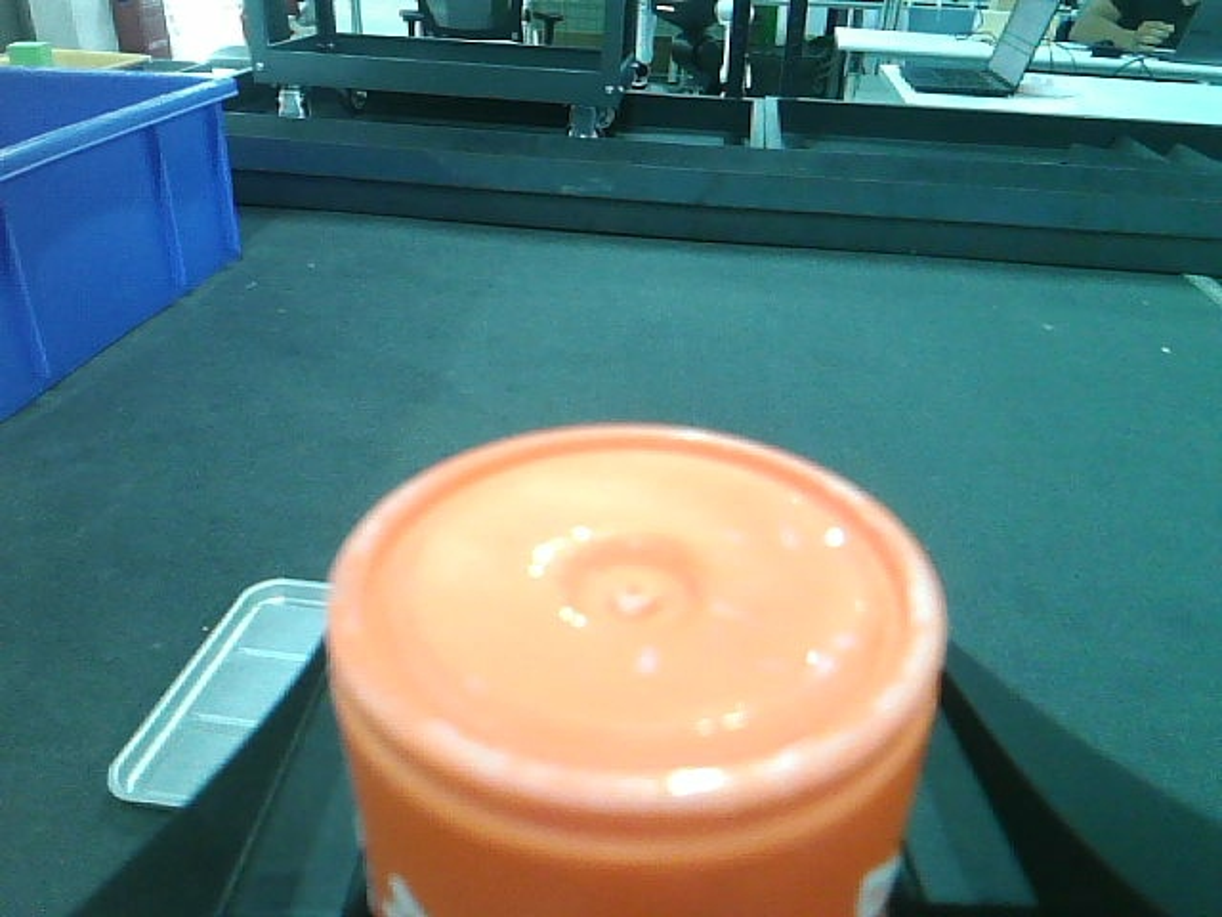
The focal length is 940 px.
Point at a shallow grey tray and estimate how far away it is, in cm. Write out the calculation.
Location: (264, 639)
Edge pixels: (140, 802), (310, 581)
Size in pixels = √((310 − 140)² + (802 − 581)²) = 279 px
Actual size ≈ 14.0 cm
Depth = focal length × actual size ÷ size in pixels = 940 × 14.0 ÷ 279 = 47.2 cm
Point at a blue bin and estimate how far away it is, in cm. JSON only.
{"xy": [117, 191], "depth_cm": 75.8}
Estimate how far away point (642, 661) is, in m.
0.075
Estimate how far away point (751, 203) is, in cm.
104.0
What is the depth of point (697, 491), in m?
0.094
